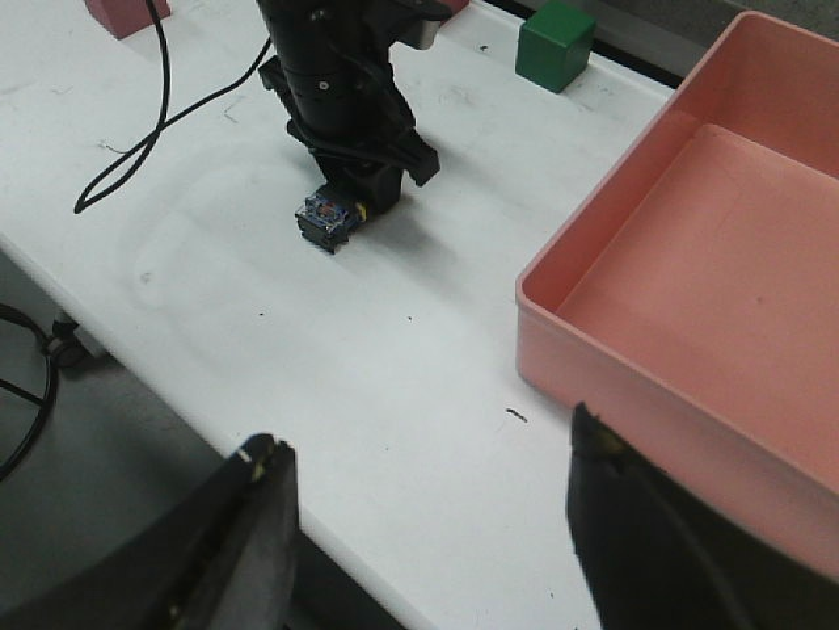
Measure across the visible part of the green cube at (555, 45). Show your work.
Actual size ≈ 6.8 cm
Edge pixels: (520, 28), (587, 61)
Size in pixels = sqrt((587 - 520)^2 + (61 - 28)^2) = 75 px
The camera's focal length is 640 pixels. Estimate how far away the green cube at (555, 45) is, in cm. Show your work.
Distance from the camera = focal length * actual size / size in pixels = 640 * 6.8 / 75 = 58.0 cm
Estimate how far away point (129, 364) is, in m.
0.445
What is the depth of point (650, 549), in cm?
7.9
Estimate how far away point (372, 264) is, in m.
0.483
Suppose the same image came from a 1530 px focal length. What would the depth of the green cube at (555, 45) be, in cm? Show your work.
Distance from the camera = focal length * actual size / size in pixels = 1530 * 6.8 / 75 = 138.7 cm
